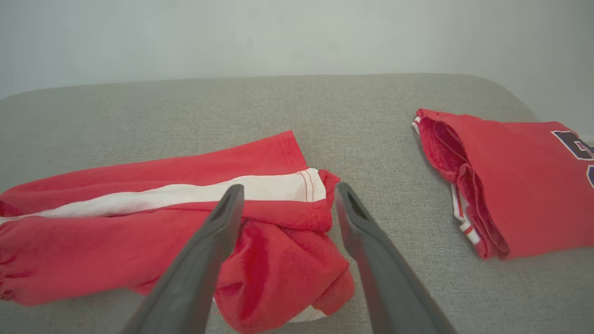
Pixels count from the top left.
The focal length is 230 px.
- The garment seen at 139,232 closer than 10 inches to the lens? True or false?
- True.
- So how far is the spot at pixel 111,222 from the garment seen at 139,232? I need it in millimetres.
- 24 millimetres.
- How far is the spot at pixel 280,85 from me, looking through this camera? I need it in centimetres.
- 38.0 centimetres.
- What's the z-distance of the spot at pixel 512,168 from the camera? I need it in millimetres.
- 204 millimetres.
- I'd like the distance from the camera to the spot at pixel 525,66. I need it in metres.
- 0.515 metres.
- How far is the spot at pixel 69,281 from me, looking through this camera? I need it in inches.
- 5.5 inches.
